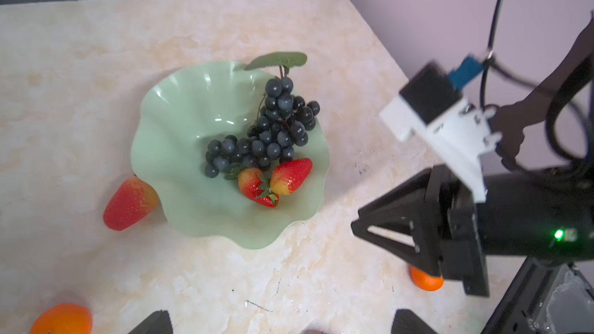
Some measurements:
After a pan to centre the red-yellow pear at (130, 204) that stops halfway, on which side of centre does the red-yellow pear at (130, 204) remain, left or right?
left
Going by the picture, should the red-yellow pear at (130, 204) be shifted right or left to make it more off-centre?
left
Would the NumPy slice img[:, :img.shape[1] // 2] include the part of the fruit bowl at (187, 136)?
yes
If only the right half of the picture were kept, would the part of the fruit bowl at (187, 136) be cropped out?
yes
